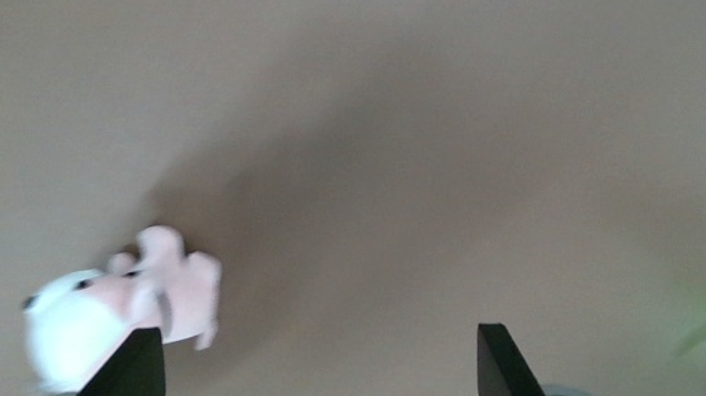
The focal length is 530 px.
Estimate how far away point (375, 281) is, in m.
0.602
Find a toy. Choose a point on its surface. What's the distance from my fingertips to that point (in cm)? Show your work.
Where the fingertips would meet: at (320, 333), depth: about 16.4 cm
Toy: at (84, 312), depth: about 43.7 cm
Ahead = object depth - fingertip depth = 43.7 - 16.4 = 27.3 cm
Right of the fingertips: about -21.3 cm
Down from the fingertips: about 8.4 cm
Distance = sqrt(ahead^2 + right^2 + down^2) = sqrt(27.3^2 + (-21.3)^2 + 8.4^2) = 35.6 cm
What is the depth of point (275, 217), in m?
0.575
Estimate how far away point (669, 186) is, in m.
0.565
